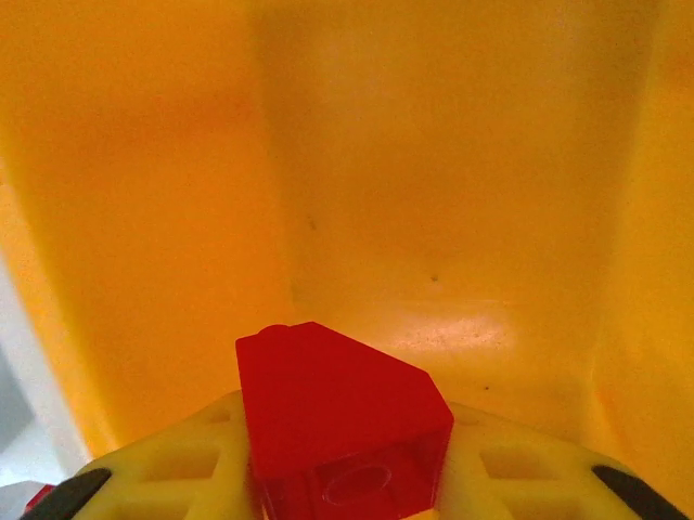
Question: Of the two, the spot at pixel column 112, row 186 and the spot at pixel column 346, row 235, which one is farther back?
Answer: the spot at pixel column 346, row 235

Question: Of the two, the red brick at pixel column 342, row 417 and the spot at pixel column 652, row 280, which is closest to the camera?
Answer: the red brick at pixel column 342, row 417

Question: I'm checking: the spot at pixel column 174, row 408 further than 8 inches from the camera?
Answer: no

